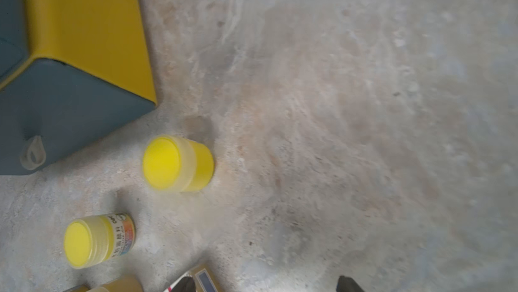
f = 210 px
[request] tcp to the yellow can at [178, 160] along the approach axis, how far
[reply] Roughly 5.0 centimeters.
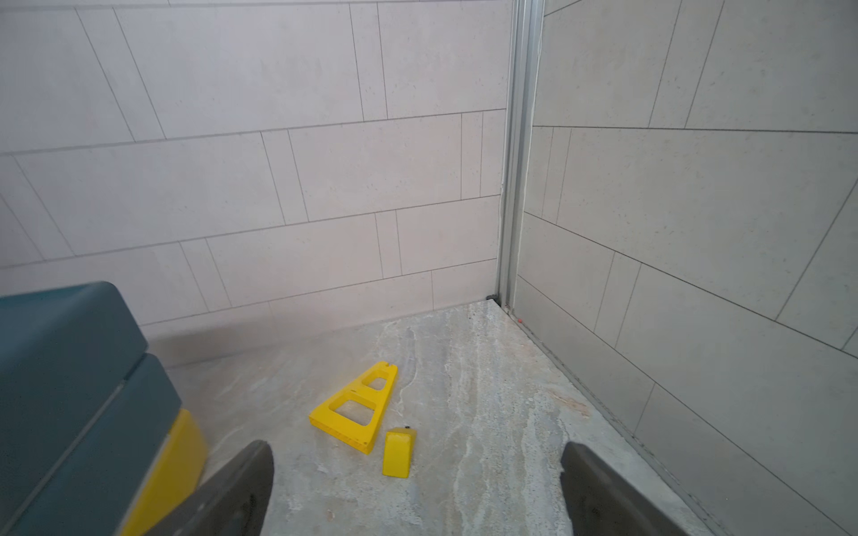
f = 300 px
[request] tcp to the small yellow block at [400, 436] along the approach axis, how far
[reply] Roughly 16.8 centimeters.
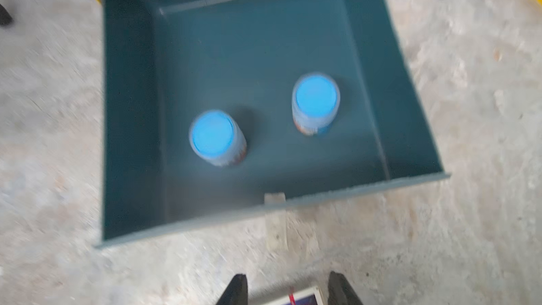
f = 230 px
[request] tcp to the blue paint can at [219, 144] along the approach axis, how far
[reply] Roughly 7.7 centimeters.
